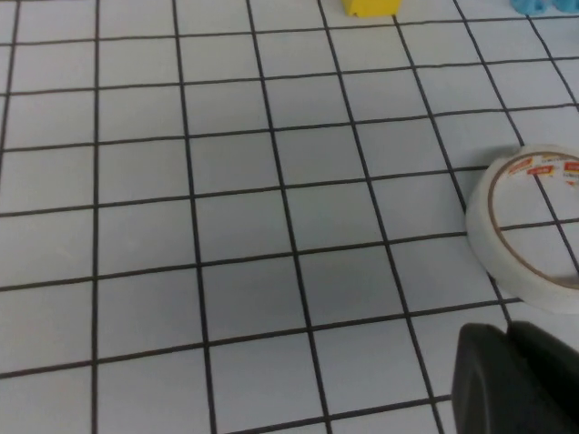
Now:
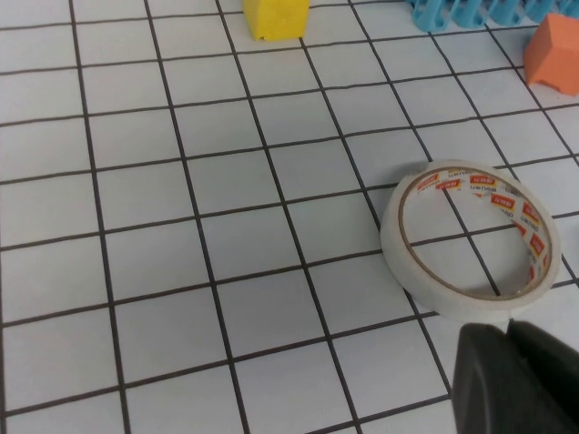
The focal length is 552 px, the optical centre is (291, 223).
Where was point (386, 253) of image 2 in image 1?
[471, 236]
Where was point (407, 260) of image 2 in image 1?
[494, 244]
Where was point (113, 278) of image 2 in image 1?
[201, 240]
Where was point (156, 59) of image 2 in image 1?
[250, 32]
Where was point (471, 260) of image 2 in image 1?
[561, 250]
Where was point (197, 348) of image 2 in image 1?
[277, 314]
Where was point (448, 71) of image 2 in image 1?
[545, 55]
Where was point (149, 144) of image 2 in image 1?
[240, 114]
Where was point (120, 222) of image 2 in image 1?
[210, 188]
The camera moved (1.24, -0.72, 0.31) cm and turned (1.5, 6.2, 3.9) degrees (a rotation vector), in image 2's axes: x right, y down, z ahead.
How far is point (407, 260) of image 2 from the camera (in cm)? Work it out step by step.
Same point in image 1: (494, 244)
Lens distortion: small
With the camera's turn undone = (494, 244) rotated by (-1.5, -6.2, -3.9) degrees = (430, 246)
Disparity in x = 430 - 407 = 23 px
Pixels from centre = 430 - 291 = 139 px
Depth = (focal length · move right - pixels from centre · move ahead) / disparity = (552 · 1.24 - 139 · 0.31) / 23 = (684.48 - 43.09) / 23 = 641.39 / 23 = 27.9 cm
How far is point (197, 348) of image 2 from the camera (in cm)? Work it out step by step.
Same point in image 1: (277, 314)
Lens distortion: small
With the camera's turn undone = (277, 314) rotated by (-1.5, -6.2, -3.9) degrees = (223, 333)
Disparity in x = 223 - 197 = 26 px
Pixels from centre = 223 - 291 = -68 px
Depth = (focal length · move right - pixels from centre · move ahead) / disparity = (552 · 1.24 - (-68) · 0.31) / 26 = (684.48 - (-21.08)) / 26 = 705.56 / 26 = 27.1 cm
